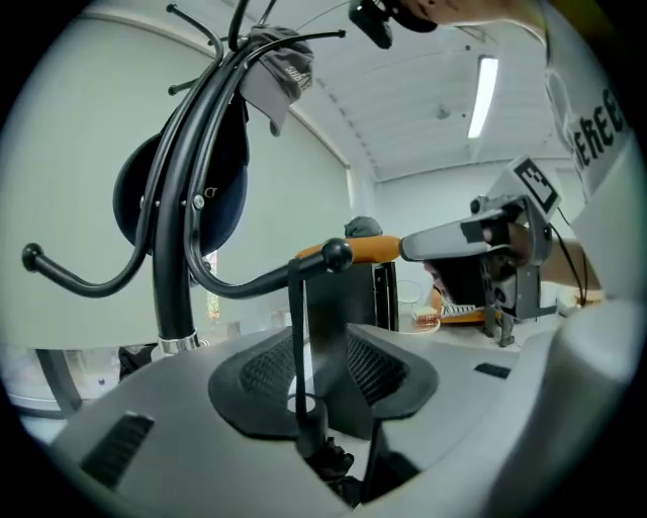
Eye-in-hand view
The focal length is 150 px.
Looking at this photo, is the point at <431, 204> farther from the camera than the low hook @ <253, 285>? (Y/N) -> Y
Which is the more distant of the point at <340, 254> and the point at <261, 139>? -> Looks like the point at <261, 139>.
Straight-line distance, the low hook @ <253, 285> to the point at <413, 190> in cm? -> About 327.0 cm, straight-line.
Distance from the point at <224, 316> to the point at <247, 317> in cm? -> About 12.2 cm.
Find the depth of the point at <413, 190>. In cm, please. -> It's about 252.1 cm away.
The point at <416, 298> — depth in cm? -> It's roughly 251.1 cm from the lens.
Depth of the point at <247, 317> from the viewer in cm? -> It's about 71.6 cm away.
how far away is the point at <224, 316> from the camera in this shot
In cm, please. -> That's 62.1 cm.
